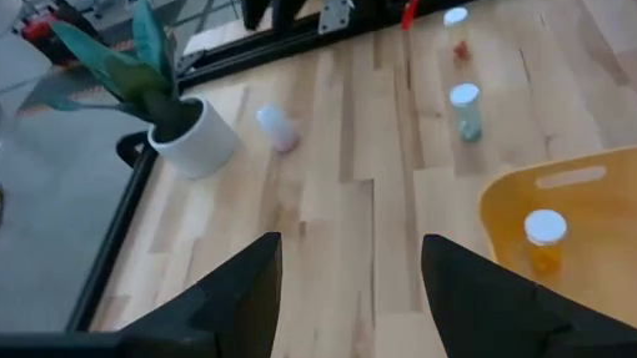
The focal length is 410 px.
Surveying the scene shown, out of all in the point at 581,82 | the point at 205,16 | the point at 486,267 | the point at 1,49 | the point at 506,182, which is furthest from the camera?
the point at 1,49

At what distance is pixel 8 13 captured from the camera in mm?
4589

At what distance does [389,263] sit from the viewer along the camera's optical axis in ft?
1.27

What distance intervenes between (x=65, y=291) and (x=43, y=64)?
2.65 meters

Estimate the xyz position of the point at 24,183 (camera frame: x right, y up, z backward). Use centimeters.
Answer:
(-185.8, -3.2, -252.3)

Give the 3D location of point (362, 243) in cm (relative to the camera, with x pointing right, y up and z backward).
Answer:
(4.5, -6.6, -41.1)

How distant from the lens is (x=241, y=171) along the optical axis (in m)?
0.55

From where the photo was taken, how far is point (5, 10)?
460.3 cm

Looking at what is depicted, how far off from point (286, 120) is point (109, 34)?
3479 mm

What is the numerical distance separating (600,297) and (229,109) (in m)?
0.53

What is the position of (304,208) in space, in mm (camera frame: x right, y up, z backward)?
(-17, -35, -467)

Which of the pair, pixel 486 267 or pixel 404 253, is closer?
pixel 486 267

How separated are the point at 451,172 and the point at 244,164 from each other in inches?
10.84

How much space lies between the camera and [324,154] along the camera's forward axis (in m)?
0.51

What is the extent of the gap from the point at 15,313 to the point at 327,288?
2.09m

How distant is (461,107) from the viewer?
0.40 metres

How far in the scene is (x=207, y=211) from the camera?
1.736 feet

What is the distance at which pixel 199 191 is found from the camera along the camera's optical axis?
0.56 m

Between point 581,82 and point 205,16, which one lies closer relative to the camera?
point 581,82

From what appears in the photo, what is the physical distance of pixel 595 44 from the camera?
44.0cm

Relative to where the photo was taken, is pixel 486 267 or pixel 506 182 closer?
pixel 486 267

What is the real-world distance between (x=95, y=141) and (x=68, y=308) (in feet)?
3.71

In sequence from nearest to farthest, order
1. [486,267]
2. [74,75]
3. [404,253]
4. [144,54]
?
[486,267], [404,253], [144,54], [74,75]
